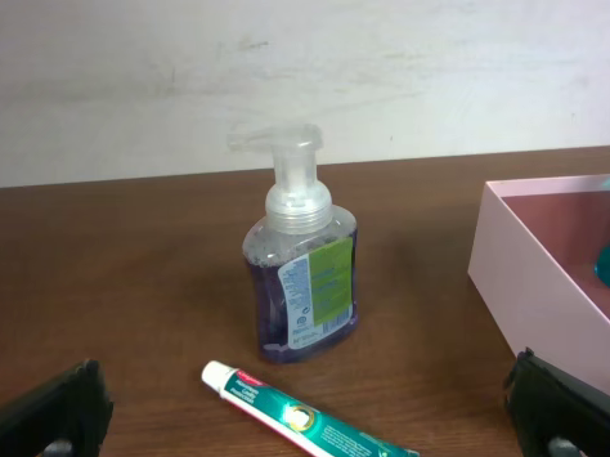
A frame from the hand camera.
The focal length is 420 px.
> In the image, is the soap pump bottle at (x=301, y=240) down or up with respect to the toothpaste tube at (x=327, y=438)?
up
> Is the gripper's fingertip position short of the toothpaste tube at (x=327, y=438) after moving 0.16 metres forward?
no
